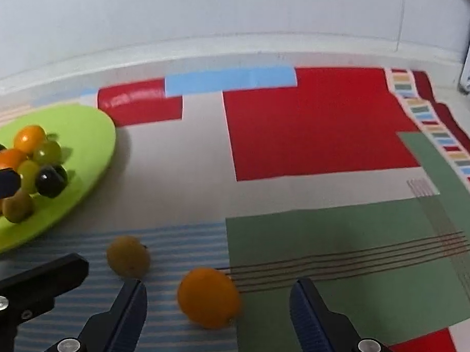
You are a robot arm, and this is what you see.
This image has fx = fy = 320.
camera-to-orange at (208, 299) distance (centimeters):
15
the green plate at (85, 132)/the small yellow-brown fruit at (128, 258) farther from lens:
green plate
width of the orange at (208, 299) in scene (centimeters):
3
